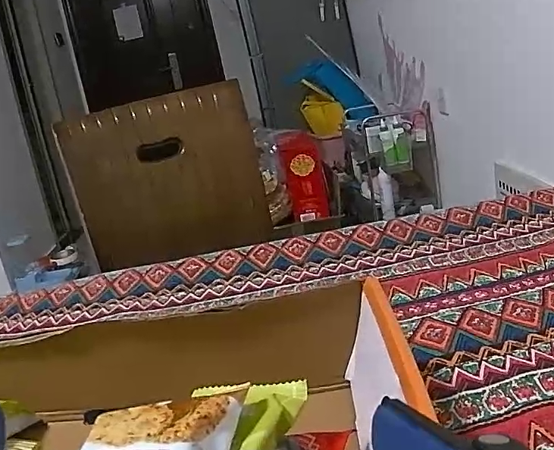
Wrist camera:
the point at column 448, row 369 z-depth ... 0.3 m
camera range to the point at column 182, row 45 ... 4.5 m
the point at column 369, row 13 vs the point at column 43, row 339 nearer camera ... The point at column 43, row 339
